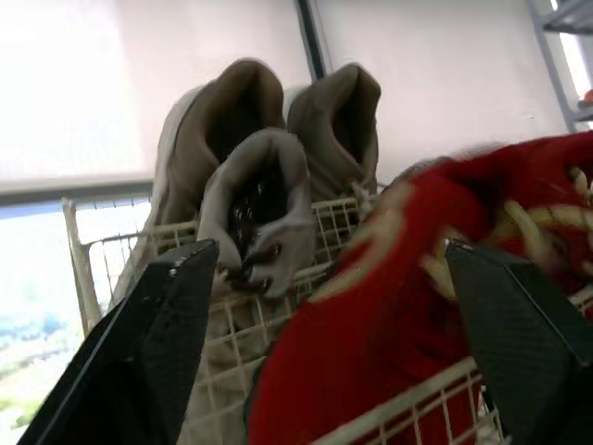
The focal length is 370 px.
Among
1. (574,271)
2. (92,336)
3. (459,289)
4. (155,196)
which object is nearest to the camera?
(92,336)

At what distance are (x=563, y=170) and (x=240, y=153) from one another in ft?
0.53

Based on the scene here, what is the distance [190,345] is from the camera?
0.08m

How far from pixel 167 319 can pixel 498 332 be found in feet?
0.23

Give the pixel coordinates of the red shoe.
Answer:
(408, 306)

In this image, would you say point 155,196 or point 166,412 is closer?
point 166,412

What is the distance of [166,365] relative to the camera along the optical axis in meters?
0.07

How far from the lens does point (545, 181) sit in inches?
6.86

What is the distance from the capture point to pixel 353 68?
0.31 m

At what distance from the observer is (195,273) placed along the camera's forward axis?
0.08 metres

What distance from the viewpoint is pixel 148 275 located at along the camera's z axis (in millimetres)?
73

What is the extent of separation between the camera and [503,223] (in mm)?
177

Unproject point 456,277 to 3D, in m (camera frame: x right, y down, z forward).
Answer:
(0.044, 0.016, 0.101)

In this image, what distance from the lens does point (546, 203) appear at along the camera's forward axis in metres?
0.17

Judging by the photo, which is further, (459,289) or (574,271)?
(574,271)

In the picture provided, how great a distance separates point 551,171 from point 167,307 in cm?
18.7

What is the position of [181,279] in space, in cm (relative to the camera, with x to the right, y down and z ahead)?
(-2.4, 1.2, 7.4)

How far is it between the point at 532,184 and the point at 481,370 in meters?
0.13
